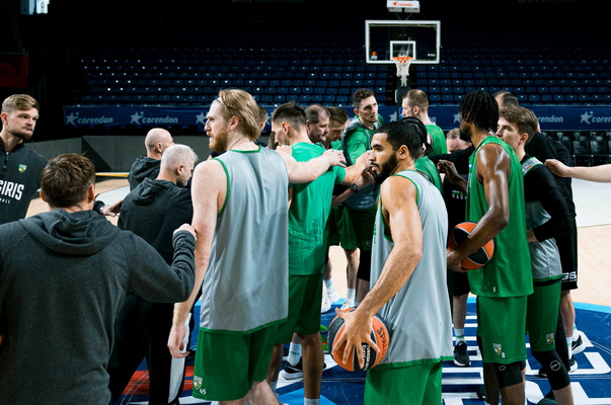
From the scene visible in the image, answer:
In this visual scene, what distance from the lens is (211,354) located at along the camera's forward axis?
2.64 metres

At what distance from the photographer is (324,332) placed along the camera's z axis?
196 inches

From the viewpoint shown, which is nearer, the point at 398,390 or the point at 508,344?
the point at 398,390

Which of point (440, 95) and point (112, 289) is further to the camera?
point (440, 95)

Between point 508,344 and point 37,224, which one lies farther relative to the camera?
point 508,344

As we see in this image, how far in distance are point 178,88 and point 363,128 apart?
46.5ft

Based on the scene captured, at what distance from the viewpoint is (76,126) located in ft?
54.3

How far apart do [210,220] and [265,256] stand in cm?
37

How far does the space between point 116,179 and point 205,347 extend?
13.4 metres

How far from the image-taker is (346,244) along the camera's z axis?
544 cm

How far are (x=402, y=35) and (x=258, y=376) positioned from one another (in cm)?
1515

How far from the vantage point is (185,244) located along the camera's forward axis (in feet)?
7.57

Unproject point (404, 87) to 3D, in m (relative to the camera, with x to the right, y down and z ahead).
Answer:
(2.37, -2.75, 14.47)

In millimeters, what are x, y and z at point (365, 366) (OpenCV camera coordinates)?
(226, 618, 2285)

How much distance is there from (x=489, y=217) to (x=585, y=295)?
3.71 meters

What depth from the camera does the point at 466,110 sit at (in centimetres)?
314

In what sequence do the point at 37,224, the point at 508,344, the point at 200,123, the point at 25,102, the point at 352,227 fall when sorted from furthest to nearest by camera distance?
1. the point at 200,123
2. the point at 352,227
3. the point at 25,102
4. the point at 508,344
5. the point at 37,224

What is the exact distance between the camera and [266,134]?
16.3 metres

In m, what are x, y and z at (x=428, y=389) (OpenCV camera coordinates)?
(0.50, 0.77, 2.48)

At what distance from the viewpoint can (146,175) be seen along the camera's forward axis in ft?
12.9

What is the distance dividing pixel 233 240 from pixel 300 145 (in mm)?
1097

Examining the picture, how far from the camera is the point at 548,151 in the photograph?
411 cm

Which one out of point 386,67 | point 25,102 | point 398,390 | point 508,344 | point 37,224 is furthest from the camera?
point 386,67
